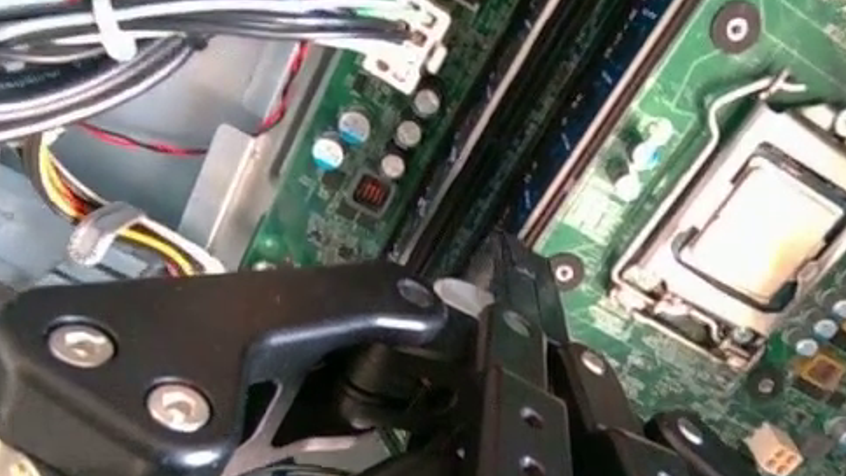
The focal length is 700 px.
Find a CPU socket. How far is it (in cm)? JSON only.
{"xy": [773, 203], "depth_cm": 18.1}
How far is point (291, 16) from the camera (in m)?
0.124
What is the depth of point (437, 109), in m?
0.168
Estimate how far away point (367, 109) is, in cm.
17.2
